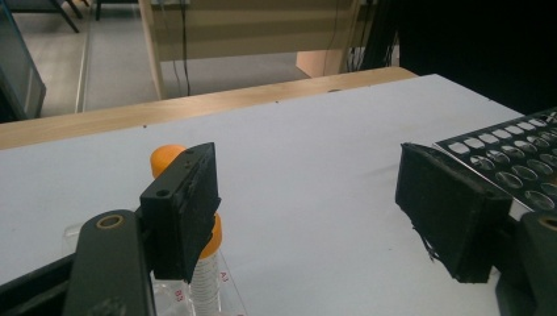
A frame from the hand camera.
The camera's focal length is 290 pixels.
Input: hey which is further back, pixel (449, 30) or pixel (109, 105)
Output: Pixel (109, 105).
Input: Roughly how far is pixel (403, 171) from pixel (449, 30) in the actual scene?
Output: 1341 mm.
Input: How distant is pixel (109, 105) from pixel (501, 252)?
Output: 1995 mm.
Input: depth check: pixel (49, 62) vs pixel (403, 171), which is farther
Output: Pixel (49, 62).
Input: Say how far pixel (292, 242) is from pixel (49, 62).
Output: 2677 mm.
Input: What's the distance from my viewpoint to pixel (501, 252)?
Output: 67 mm.
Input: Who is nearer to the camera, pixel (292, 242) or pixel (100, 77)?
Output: Pixel (292, 242).
